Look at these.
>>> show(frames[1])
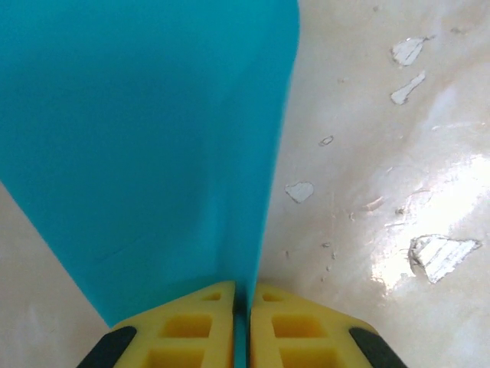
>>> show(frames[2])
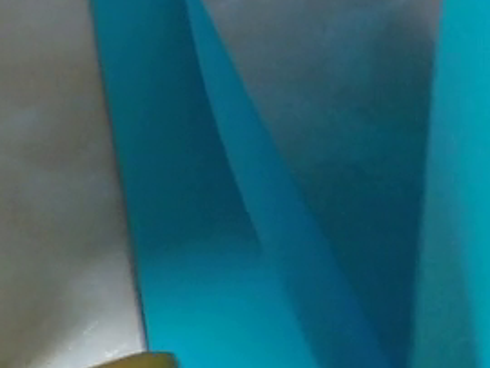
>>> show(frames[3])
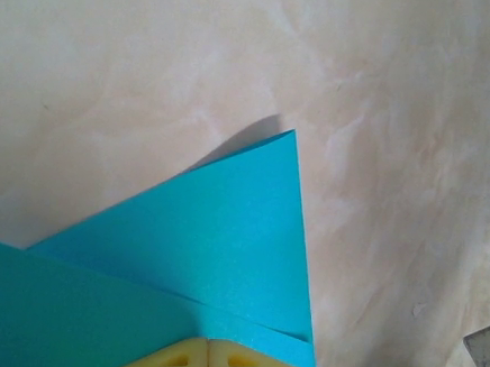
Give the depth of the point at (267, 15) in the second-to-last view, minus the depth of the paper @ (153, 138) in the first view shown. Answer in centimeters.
2.3
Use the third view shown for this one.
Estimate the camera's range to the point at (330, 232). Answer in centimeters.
12.9
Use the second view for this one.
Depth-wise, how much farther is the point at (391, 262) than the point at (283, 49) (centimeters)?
2.3
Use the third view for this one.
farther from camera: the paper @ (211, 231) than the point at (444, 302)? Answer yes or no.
no
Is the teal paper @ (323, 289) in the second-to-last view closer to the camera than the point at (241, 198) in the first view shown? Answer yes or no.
no
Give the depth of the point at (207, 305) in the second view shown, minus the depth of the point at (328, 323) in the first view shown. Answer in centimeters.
5.3
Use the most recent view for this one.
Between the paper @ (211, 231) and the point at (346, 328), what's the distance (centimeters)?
7.9
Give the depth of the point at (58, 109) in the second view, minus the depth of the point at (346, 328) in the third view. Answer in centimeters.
-4.3
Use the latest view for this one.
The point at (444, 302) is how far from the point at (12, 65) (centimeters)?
22.0
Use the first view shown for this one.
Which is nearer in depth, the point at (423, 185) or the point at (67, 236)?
point at (423, 185)
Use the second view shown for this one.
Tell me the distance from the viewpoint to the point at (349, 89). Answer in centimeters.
13.1
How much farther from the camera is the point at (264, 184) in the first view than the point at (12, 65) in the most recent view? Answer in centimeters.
3.1
